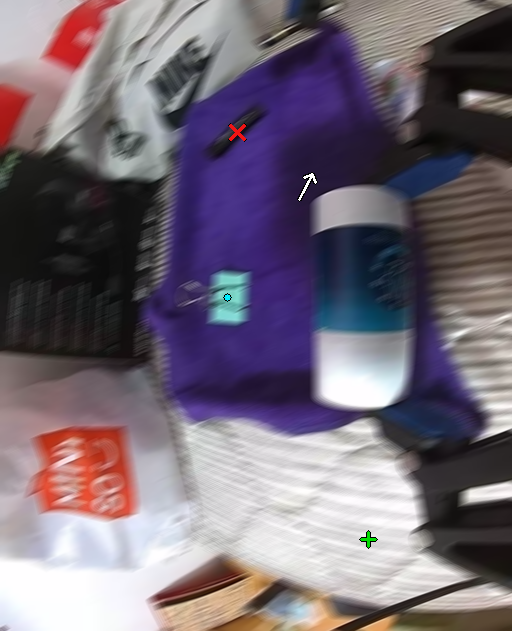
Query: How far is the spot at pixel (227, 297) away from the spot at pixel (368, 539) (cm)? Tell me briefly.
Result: Looks like 23.0 centimetres.
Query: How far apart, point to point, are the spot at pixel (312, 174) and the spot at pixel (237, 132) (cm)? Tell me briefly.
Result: approx 11.5 centimetres
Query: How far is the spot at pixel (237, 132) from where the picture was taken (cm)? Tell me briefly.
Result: 26.2 centimetres from the camera.
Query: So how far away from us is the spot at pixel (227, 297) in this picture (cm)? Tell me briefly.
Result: Its depth is about 23.8 centimetres.
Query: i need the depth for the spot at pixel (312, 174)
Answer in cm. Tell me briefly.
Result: Its depth is about 21.2 centimetres.
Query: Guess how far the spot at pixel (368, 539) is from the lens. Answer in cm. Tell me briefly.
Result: About 16.1 centimetres from the camera.
